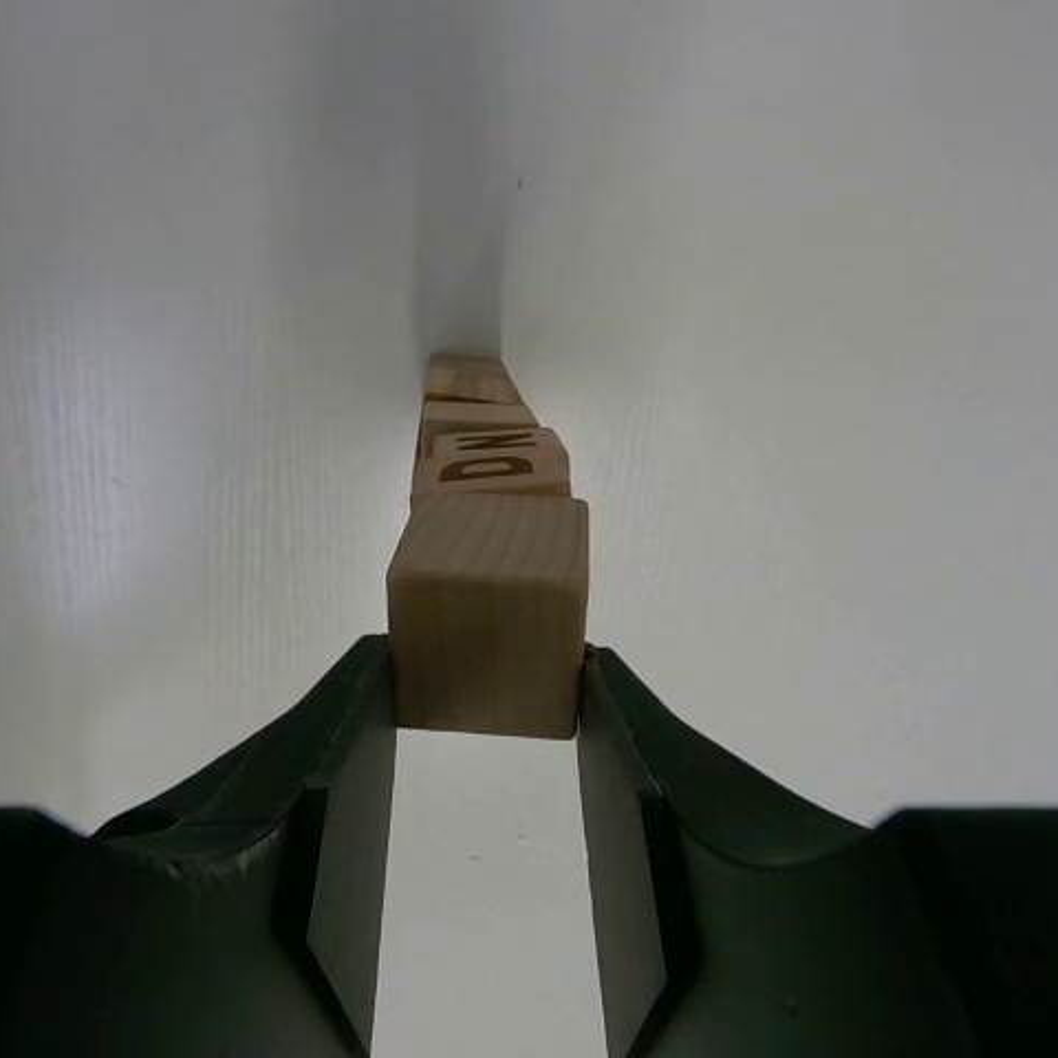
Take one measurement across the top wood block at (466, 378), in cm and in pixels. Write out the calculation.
Real size: about 2.9 cm
Edge pixels: (426, 376), (509, 381)
Size in pixels = sqrt((509 - 426)^2 + (381 - 376)^2) = 83 px
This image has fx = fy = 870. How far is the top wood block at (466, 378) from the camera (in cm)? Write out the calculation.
Depth = focal length * real size / size in pixels = 870 * 2.9 / 83 = 30.4 cm
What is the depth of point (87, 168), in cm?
32.4
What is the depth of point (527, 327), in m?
0.353
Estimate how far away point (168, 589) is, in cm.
37.8
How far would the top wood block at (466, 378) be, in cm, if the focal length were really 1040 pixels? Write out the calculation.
Depth = focal length * real size / size in pixels = 1040 * 2.9 / 83 = 36.3 cm
